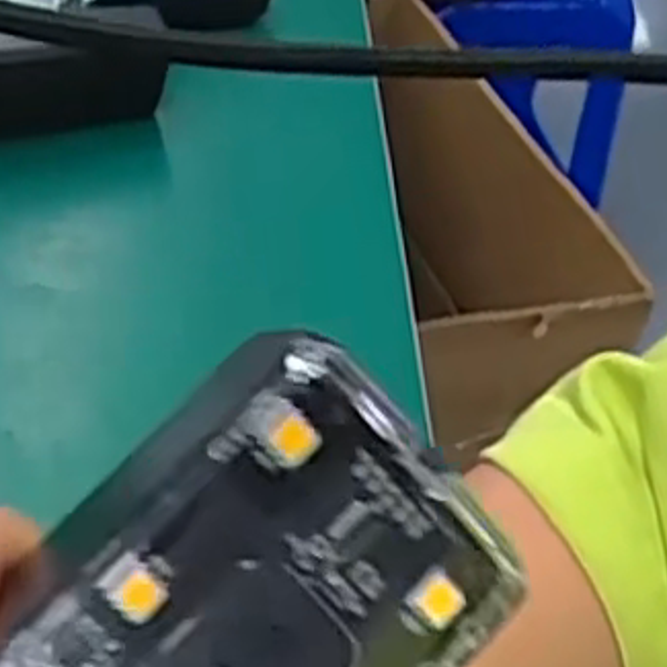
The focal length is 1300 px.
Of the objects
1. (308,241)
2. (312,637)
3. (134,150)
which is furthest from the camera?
(308,241)

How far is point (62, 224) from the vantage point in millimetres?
562

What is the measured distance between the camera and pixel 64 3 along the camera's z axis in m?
0.582

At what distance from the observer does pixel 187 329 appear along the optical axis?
659mm

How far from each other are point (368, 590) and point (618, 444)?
8.82 inches

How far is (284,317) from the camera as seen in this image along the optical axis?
70.0 centimetres

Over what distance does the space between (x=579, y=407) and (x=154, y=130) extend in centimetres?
27.1

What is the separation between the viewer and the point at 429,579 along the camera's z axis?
6.42 inches

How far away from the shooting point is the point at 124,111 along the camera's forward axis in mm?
568

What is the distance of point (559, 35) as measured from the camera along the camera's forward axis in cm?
143.4

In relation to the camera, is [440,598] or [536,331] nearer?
[440,598]

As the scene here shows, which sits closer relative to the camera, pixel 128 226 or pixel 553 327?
pixel 128 226

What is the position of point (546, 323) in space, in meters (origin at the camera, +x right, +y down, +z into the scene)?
(0.129, -0.007, 0.803)

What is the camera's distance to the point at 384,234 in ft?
2.377

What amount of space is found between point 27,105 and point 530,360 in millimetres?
393

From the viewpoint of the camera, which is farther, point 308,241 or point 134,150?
point 308,241

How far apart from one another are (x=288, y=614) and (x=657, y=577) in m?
0.239

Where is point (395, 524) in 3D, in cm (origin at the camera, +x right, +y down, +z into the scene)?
(0.7, 2.3, 16.2)

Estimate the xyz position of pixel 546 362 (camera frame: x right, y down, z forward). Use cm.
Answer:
(13.2, 1.8, 82.4)

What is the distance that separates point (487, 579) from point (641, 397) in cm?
22.4

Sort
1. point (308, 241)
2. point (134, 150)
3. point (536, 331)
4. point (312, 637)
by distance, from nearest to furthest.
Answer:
point (312, 637)
point (134, 150)
point (308, 241)
point (536, 331)

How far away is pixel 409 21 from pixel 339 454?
1.005m

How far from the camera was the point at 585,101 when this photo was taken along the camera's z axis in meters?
1.398
